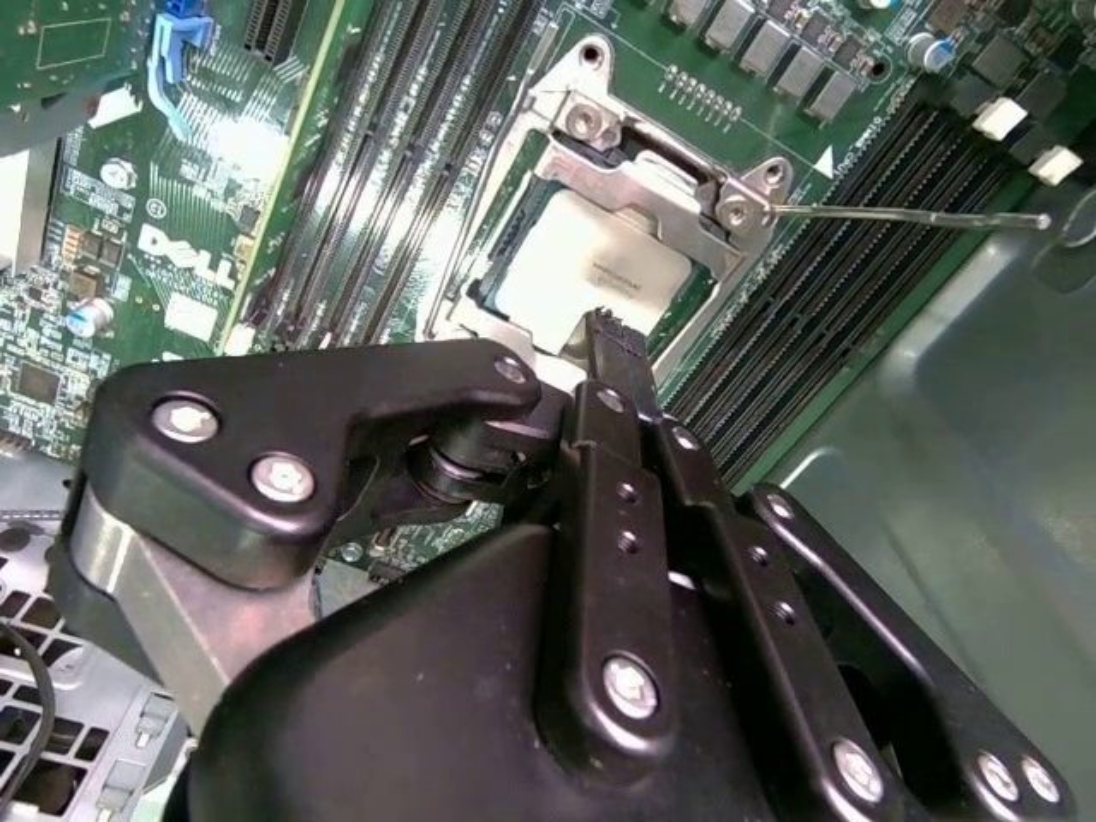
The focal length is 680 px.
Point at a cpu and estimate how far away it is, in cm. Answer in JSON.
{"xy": [581, 268], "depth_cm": 18.0}
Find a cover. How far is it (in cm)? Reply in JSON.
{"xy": [655, 177], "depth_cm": 16.3}
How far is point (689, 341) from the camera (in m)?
0.201
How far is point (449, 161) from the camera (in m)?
0.171
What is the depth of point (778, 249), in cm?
18.6
